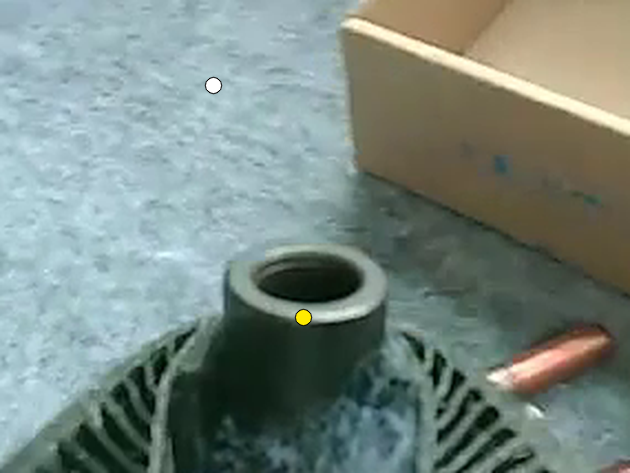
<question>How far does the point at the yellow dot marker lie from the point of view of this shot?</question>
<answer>Somewhere near 10.5 cm.</answer>
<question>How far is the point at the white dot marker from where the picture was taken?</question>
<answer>About 31.2 cm from the camera.</answer>
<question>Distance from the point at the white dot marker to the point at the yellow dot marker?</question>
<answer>It's about 21.6 cm.</answer>
